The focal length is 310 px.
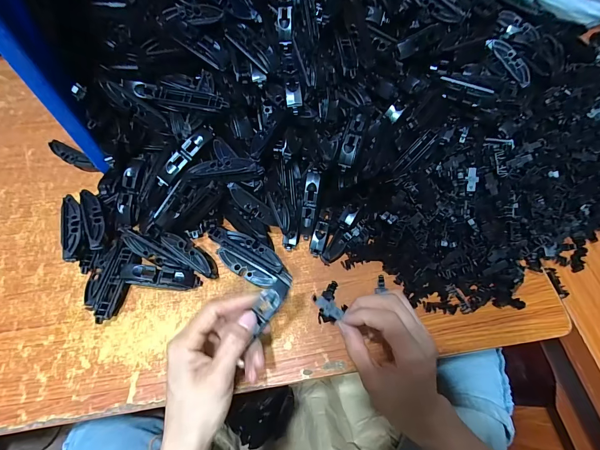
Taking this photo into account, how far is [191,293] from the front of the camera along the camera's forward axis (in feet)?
1.116

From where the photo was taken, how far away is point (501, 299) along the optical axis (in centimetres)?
34.1

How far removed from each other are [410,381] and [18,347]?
367 millimetres

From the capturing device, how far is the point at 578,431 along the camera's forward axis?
37.4 centimetres

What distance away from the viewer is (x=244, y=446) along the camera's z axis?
612 mm

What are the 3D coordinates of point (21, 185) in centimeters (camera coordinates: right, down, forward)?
(-35.3, -5.0, 39.7)

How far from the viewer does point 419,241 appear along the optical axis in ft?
1.110

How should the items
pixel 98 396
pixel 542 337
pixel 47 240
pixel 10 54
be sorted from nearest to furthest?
1. pixel 10 54
2. pixel 98 396
3. pixel 542 337
4. pixel 47 240

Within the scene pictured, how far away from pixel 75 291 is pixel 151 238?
99 millimetres

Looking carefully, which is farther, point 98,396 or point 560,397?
point 560,397

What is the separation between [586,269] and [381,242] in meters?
0.240

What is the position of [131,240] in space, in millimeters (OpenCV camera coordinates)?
(-178, 16, 332)

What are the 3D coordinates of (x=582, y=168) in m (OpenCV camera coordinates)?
(0.347, -0.069, 0.384)

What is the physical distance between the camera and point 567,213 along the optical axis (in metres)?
0.369

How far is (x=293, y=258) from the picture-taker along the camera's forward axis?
0.364 m

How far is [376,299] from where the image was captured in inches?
10.25

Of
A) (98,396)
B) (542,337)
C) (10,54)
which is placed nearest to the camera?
(10,54)

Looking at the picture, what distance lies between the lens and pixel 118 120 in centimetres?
33.3

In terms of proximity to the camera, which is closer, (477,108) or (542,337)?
(542,337)

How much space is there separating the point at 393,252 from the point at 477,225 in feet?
0.308

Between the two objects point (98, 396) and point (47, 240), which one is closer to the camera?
point (98, 396)

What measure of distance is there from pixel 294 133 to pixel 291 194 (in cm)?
7.0

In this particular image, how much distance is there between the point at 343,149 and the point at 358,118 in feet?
0.132
